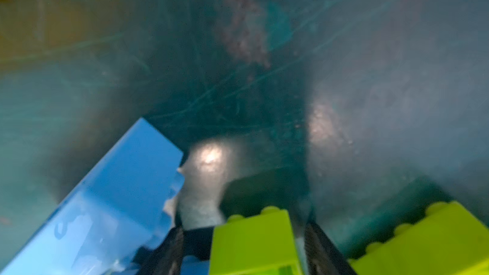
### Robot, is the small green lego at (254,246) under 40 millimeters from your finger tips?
yes

